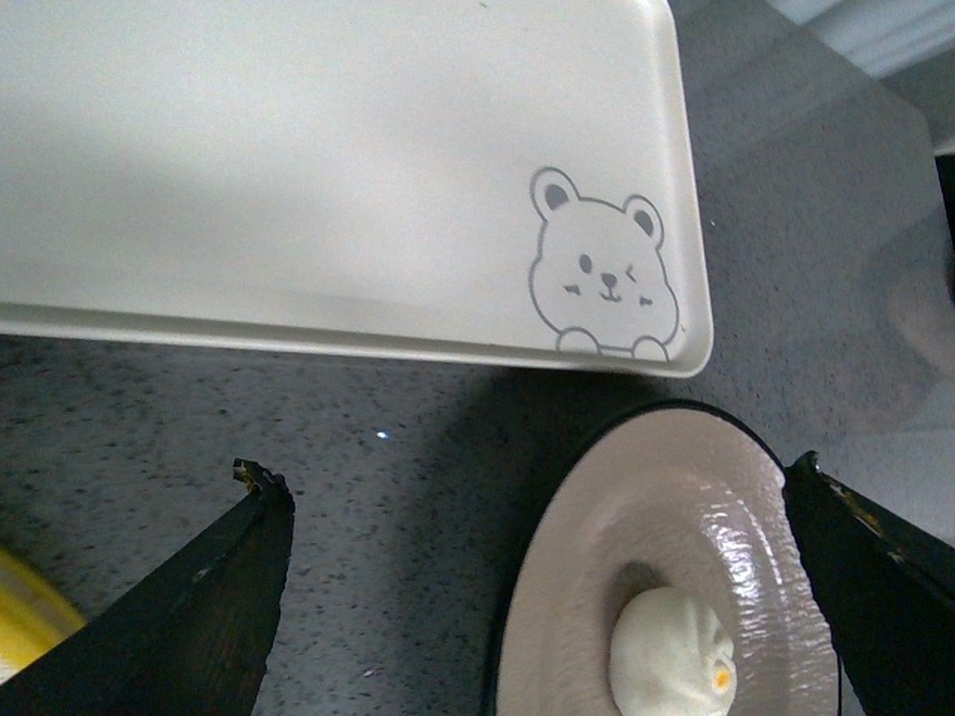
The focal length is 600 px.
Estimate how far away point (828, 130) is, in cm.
52.5
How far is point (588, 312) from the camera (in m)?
0.300
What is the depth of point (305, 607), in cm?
19.3
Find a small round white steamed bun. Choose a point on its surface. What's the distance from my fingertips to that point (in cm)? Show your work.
Where the fingertips would meet: at (537, 474), depth ≈ 10.2 cm
Small round white steamed bun: at (672, 648), depth ≈ 22.6 cm
Forward = object depth - fingertip depth = 22.6 - 10.2 = 12.4 cm
Right of the fingertips ≈ 6.5 cm
Down from the fingertips ≈ 8.9 cm
Total distance = √(forward² + right² + down²) = √(12.4² + 6.5² + 8.9²) = 16.6 cm
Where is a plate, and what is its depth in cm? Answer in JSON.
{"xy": [675, 500], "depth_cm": 27.4}
